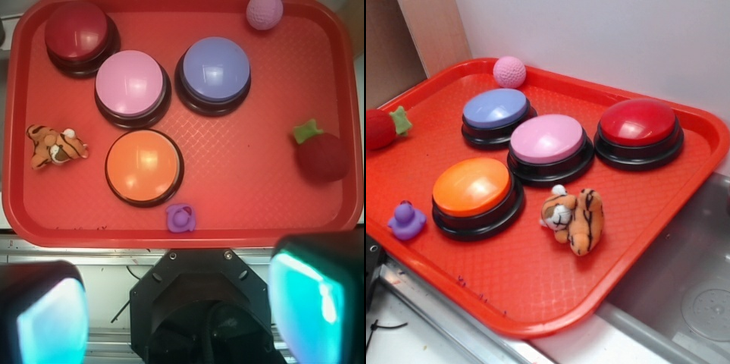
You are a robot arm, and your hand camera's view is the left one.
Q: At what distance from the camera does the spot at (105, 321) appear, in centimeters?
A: 27.5 centimeters, roughly.
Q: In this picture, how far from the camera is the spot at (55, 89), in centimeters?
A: 28.8 centimeters, roughly.
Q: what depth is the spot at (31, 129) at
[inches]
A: About 9.4 inches.
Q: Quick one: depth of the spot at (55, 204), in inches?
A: Roughly 11.0 inches from the viewpoint.
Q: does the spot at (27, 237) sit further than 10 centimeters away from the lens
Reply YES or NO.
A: YES
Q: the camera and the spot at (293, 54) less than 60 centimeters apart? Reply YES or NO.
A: YES
